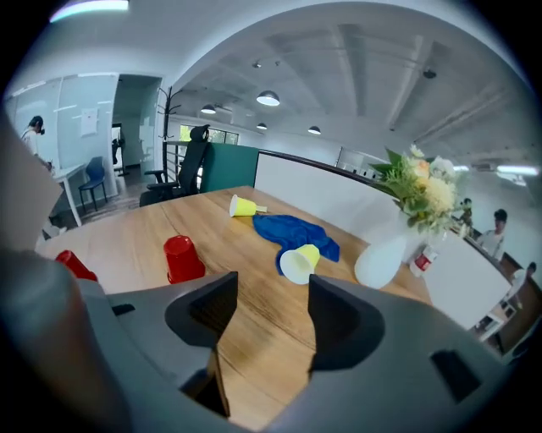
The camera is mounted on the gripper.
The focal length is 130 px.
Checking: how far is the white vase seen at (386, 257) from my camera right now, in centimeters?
22.3
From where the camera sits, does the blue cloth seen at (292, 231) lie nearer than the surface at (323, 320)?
no
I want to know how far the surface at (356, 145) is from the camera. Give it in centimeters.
407.7
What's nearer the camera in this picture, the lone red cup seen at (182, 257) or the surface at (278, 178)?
lone red cup seen at (182, 257)
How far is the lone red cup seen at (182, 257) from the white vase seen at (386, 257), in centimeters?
39.6
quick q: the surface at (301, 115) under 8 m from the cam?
yes
